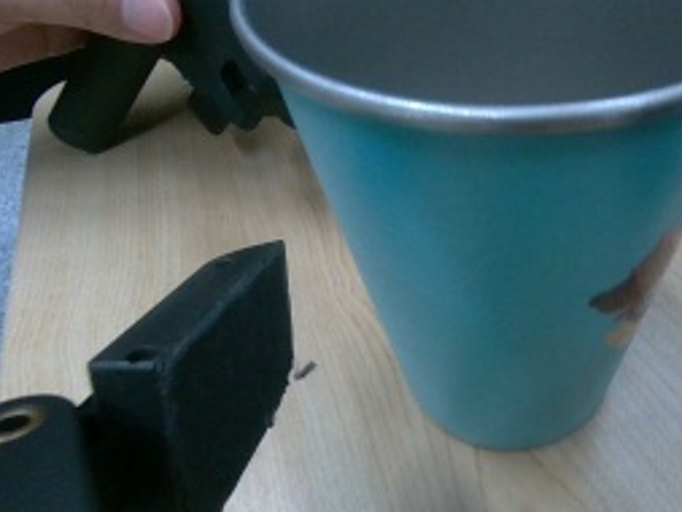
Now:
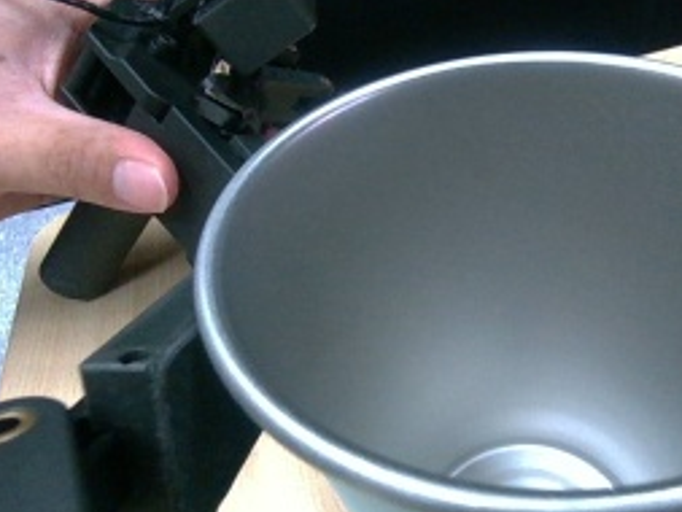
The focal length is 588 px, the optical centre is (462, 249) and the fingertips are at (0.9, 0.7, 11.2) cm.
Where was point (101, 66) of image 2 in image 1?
out of view
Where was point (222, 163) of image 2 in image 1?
[219, 0]
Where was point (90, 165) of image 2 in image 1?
out of view
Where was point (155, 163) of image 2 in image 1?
out of view
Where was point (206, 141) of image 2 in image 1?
out of view
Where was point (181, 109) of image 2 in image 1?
out of view
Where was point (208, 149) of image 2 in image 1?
out of view
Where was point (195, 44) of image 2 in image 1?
out of view
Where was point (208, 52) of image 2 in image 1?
out of view
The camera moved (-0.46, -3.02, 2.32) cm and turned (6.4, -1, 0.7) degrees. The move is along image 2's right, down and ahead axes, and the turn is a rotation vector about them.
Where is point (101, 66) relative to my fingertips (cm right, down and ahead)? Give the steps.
Same point in image 1: out of view, so can't triangulate
Estimated depth: about 16.9 cm
Right of the camera = (x - centre x) * depth / focal length = (101 - 462) * 16.9 / 588 = -10.4 cm
Down from the camera = (y - centre y) * depth / focal length = (66 - 249) * 16.9 / 588 = -5.3 cm
Offset = (right, down, depth) - fingertips = (-10.4, -5.3, 16.9) - (0.9, 0.7, 11.2) = (-11.3, -6.0, 5.7) cm
Between the fingers? no
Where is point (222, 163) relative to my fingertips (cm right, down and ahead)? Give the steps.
Same point in image 1: (219, 0)
Lens distortion: small
Corrected for the turn = (219, 0) rotated by (-6.4, 1, -0.7) degrees = (238, 78)
Parallax in y = 78 - 163 = -85 px
Pixels from centre = 78 - 249 = -171 px
Depth = (focal length * move down - pixels from centre * move ahead) / parallax = (588 * (-3.02) - (-171) * 2.32) / (-85) = (-1775.76 - (-396.72)) / (-85) = -1379.04 / (-85) = 16.2 cm
Right of the camera = (x - centre x) * depth / focal length = (222 - 462) * 16.2 / 588 = -6.6 cm
Down from the camera = (y - centre y) * depth / focal length = (163 - 249) * 16.2 / 588 = -2.4 cm
Offset = (right, down, depth) - fingertips = (-6.6, -2.4, 16.2) - (0.9, 0.7, 11.2) = (-7.5, -3.1, 5.0) cm
Between the fingers? no
